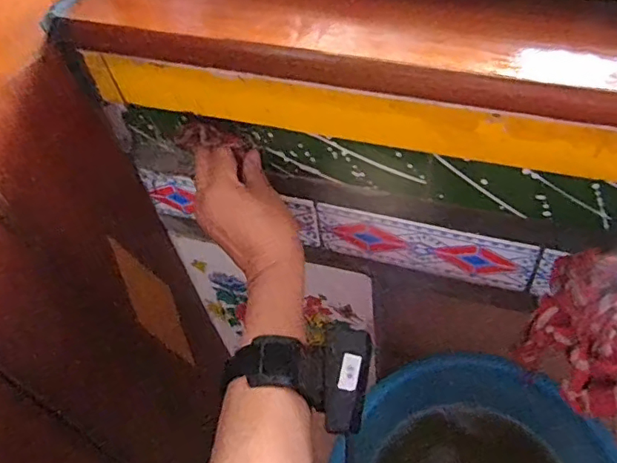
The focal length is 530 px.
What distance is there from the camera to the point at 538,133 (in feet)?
1.115

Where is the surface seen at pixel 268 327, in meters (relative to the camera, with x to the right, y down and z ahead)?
(-0.028, 0.069, 0.388)

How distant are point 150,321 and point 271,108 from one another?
13.38 inches

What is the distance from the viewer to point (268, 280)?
40.0 cm

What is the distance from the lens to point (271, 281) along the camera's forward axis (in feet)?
1.312

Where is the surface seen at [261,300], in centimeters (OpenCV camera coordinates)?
(-3.4, 5.1, 39.5)

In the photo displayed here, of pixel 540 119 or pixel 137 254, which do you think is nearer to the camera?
pixel 540 119

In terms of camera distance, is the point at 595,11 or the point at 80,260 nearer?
the point at 595,11

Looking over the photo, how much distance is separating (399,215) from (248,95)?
173 mm

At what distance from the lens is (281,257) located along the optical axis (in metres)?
0.406

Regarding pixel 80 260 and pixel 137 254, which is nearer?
pixel 80 260

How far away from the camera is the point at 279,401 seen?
13.83 inches

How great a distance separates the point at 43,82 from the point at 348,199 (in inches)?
10.32

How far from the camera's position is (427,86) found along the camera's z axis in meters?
0.345

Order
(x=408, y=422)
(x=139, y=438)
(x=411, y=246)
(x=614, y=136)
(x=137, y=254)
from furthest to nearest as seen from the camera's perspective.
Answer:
(x=408, y=422) → (x=139, y=438) → (x=137, y=254) → (x=411, y=246) → (x=614, y=136)

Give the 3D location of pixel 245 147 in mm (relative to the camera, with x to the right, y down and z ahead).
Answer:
(-53, -72, 460)

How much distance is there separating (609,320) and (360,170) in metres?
0.231

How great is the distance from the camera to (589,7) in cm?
33.3

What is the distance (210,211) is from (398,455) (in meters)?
0.533

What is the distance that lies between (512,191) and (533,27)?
0.421 ft

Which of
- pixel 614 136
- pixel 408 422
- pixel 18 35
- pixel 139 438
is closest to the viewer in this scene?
pixel 614 136

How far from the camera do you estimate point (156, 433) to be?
67.3 centimetres

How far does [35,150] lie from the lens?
424 mm
